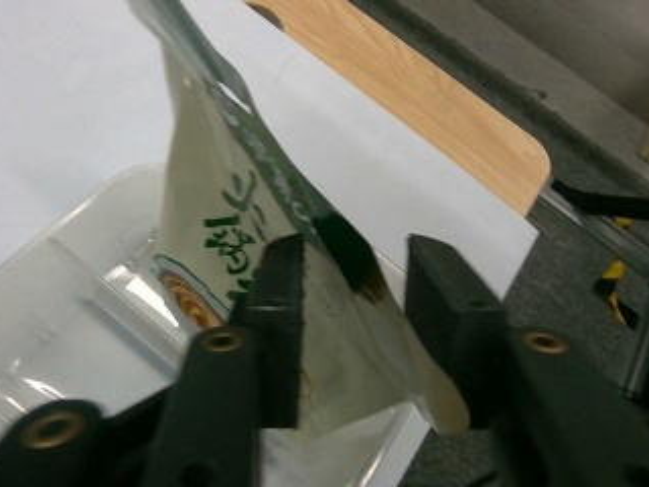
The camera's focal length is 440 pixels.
distance from camera to the point at <53, 429>? Reply in plain English. From the viewpoint of this photo, the point at <53, 429> is 0.055 m away.
distance from camera to the point at <386, 226>? Reply in plain English. From the viewpoint of this photo, the point at <386, 226> is 0.270 m away.
distance from camera to the point at <585, 222>? Reply in plain English. From the viewpoint of this photo, the point at <585, 222> is 1.102 m away.
distance from camera to the point at <163, 96>? Reply in plain English. From the viewpoint of this photo, the point at <163, 96> is 0.268 m away.
distance from camera to the point at <63, 82>? Reply in plain English. From the viewpoint of this photo, the point at <63, 82> is 0.256 m away.
